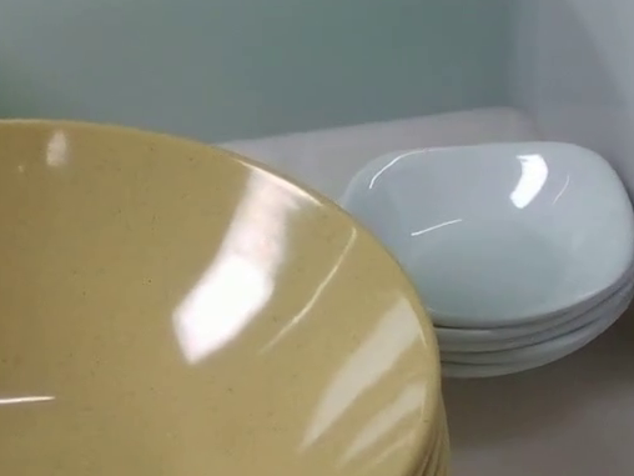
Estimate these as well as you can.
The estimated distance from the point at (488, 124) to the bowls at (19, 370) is 35.2 cm.
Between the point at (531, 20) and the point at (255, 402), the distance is 33.8 cm.
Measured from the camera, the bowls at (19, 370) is 38.6 cm away.
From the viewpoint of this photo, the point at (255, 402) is 36.6 cm away.
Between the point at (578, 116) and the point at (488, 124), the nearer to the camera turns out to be the point at (578, 116).
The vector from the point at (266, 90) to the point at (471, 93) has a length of 12.0 cm.
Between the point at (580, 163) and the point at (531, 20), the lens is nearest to the point at (580, 163).
